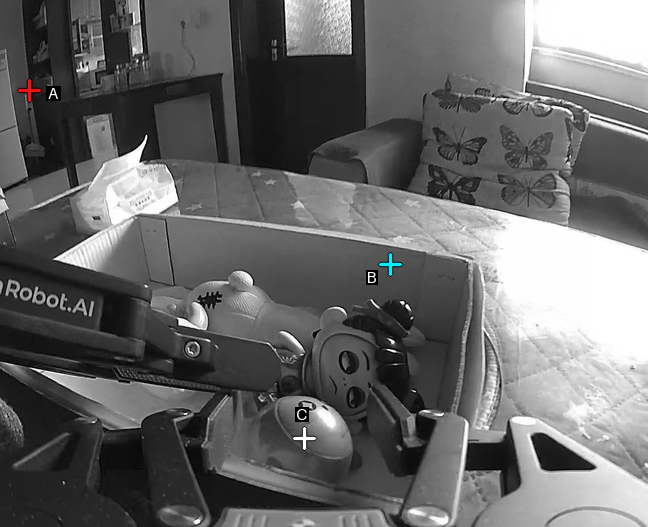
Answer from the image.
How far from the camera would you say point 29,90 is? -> About 3.536 metres from the camera.
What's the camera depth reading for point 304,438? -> Close to 0.156 metres.
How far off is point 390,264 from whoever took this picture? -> Close to 0.274 metres.
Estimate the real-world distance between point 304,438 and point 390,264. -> approx 0.146 metres
